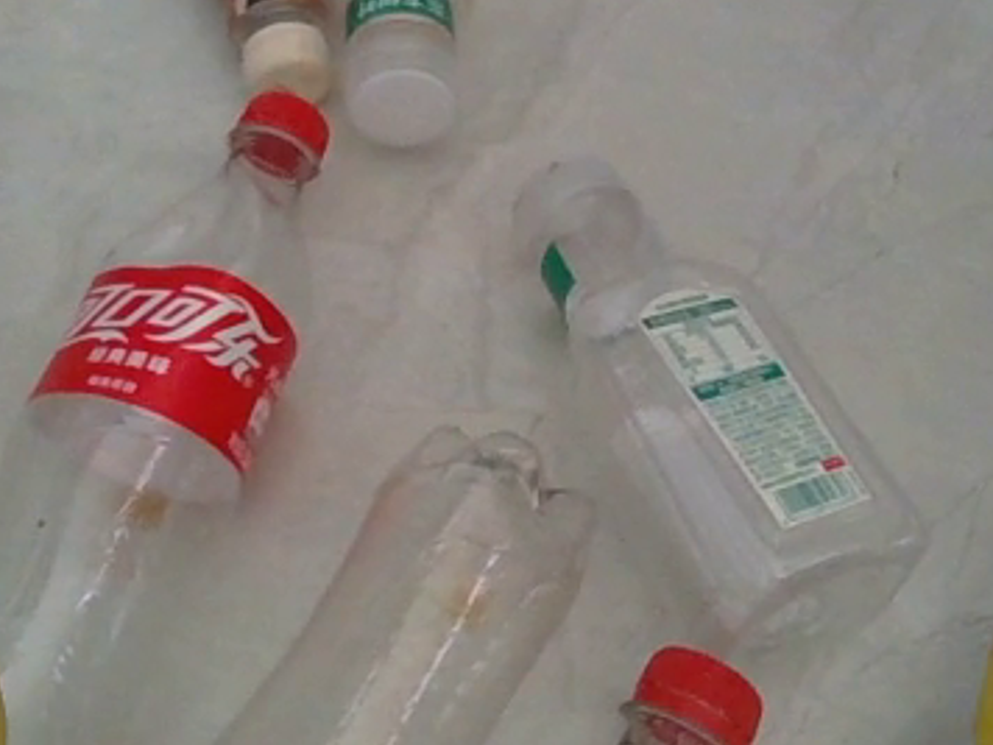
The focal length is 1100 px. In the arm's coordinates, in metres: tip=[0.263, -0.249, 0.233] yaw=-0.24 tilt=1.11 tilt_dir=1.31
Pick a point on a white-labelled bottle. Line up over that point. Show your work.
White-labelled bottle: at (765, 509)
Where the gripper would land: below the picture
Error right in the picture ≈ 0.074 m
Error up in the picture ≈ 0.086 m
Picture right, in the arm's axes = (cos(yaw), sin(yaw)) = (cos(-0.24), sin(-0.24)) = (0.971, -0.238)
Picture up, in the arm's axes = (-sin(yaw), cos(yaw)) = (0.238, 0.971)
Move = error right × picture right + error up × picture up = 0.074 × (0.971, -0.238) + 0.086 × (0.238, 0.971) = (0.092, 0.066) m
Goal = tip + move = (0.263, -0.249) + (0.092, 0.066) = (0.355, -0.183) m
Distance to move = √(0.092² + 0.066²) = 0.113 m
Already lined up (within 0.02 m)? 0.113 ≥ 0.02, so no
